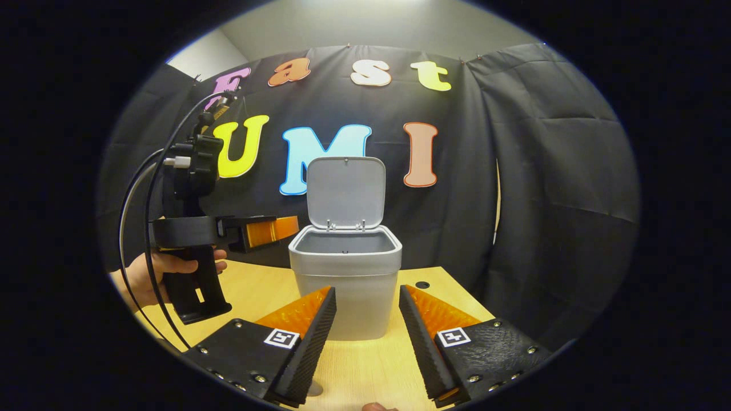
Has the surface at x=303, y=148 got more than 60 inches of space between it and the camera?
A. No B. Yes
A

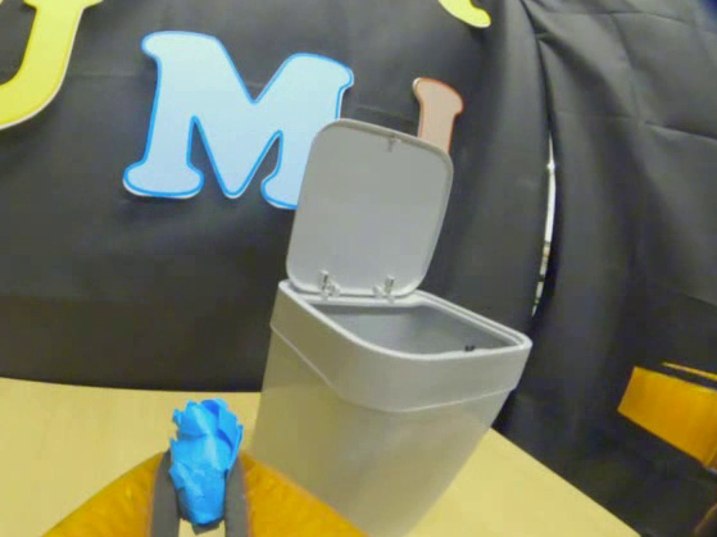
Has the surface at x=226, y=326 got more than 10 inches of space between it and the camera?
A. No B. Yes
B

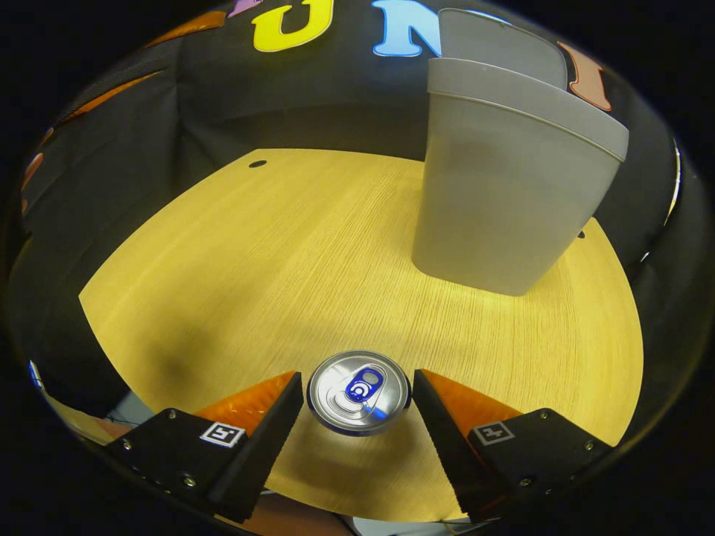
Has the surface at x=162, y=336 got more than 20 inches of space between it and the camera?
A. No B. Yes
A

